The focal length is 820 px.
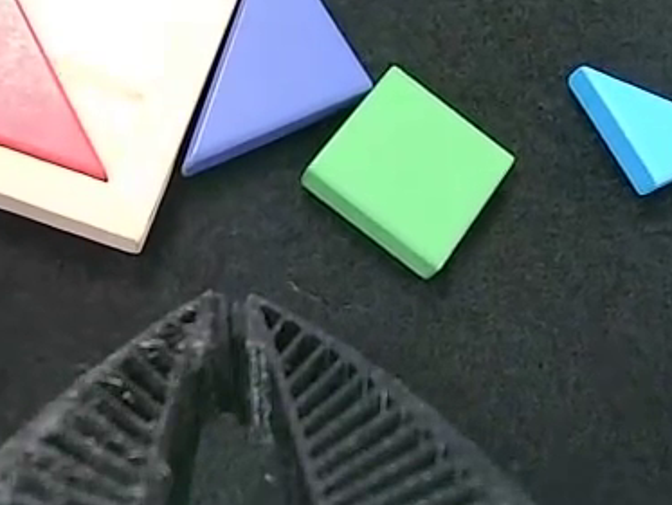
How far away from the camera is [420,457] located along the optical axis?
101mm

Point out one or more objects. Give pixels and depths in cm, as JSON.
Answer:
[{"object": "green square", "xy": [408, 170], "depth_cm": 17.8}, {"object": "purple triangle", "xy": [271, 64], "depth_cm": 17.8}, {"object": "light blue triangle", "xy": [656, 128], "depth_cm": 20.1}]

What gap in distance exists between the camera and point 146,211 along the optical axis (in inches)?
6.40

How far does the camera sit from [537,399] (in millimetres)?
179

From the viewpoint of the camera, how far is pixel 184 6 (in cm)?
18.1

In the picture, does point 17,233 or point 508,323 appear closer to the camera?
point 17,233

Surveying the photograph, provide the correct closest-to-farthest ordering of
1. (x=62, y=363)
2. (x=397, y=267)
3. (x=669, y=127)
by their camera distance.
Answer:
(x=62, y=363), (x=397, y=267), (x=669, y=127)

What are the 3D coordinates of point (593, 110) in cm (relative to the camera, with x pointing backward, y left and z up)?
(-20.2, -6.3, 3.5)

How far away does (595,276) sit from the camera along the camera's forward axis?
192mm

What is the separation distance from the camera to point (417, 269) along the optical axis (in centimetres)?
17.5

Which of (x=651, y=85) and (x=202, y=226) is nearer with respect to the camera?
(x=202, y=226)

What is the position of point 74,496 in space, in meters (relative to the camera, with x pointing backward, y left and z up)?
(-0.092, 0.029, -0.027)

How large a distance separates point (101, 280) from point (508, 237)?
9.1cm

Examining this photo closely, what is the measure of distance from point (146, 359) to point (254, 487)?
5.0cm

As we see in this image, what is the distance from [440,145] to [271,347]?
78mm

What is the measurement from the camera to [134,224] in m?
0.161

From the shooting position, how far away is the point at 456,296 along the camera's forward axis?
181 mm
